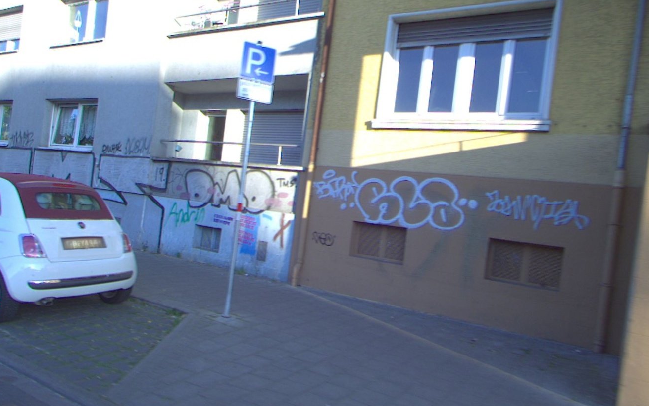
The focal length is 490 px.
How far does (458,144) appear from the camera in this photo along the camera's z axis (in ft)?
24.8

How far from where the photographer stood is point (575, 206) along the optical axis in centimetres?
662

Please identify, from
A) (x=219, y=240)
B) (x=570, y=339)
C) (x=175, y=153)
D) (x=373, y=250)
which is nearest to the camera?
(x=570, y=339)

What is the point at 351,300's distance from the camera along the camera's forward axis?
7.95 m

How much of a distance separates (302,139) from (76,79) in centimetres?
746

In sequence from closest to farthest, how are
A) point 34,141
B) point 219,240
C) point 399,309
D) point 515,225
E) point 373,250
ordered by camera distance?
point 515,225 < point 399,309 < point 373,250 < point 219,240 < point 34,141

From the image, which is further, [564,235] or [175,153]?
[175,153]

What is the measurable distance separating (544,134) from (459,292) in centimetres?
250

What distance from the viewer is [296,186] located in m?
9.11

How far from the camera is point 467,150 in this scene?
751cm

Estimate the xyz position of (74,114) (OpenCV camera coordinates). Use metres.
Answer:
(-7.11, -2.40, 13.92)

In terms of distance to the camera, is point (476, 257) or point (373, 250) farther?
point (373, 250)

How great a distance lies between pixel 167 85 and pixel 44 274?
24.1 feet

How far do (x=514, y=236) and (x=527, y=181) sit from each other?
30.4 inches

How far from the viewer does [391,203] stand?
802 centimetres

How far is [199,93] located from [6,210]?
24.0 ft

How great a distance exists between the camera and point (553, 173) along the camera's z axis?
22.5ft

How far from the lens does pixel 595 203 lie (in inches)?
255

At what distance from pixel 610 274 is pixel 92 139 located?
11769 mm

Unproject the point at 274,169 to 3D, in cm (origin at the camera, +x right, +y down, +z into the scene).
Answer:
(-95, -61, 934)

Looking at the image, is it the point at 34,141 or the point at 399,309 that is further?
the point at 34,141

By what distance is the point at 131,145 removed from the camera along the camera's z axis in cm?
1157

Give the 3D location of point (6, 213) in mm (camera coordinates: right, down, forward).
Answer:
(-3358, 109, 5136)
